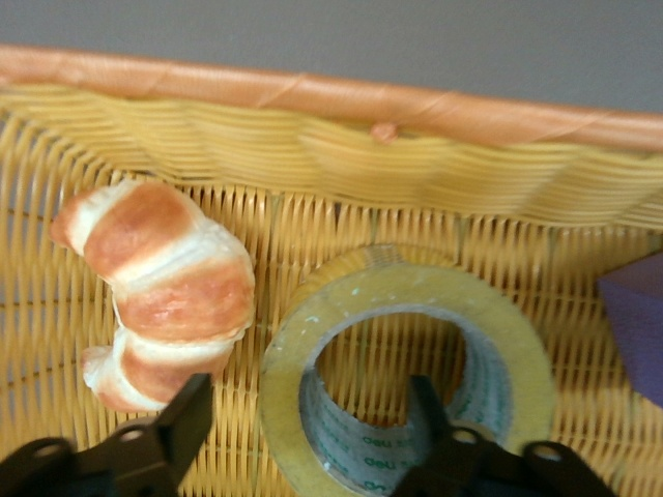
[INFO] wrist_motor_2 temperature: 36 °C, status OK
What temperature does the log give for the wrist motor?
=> 36 °C
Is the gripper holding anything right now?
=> No, the gripper's fingers are open with nothing held between them.
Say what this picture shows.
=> A robot gripper is above a yellow woven basket that holds a croissant, a roll of tape and a purple object.
how far is the croissant @ (167, 291) from the tape @ (408, 362) in real life
Give it in m.
=> Approximately 0.120 m.
What depth does the camera see the tape @ (408, 362) at? Give it in m.
=> Approximately 0.201 m.
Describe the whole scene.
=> A yellow wicker basket with an orange-brown rim sits against a plain grey surface. Inside it are a croissant on the left, a roll of clear yellowish tape near the middle and part of a purple object at the right edge. Two black gripper fingers reach in from the bottom of the view.
what is distance of the point at (583, 92) to the camera
Give it in m.
=> Approximately 0.182 m.
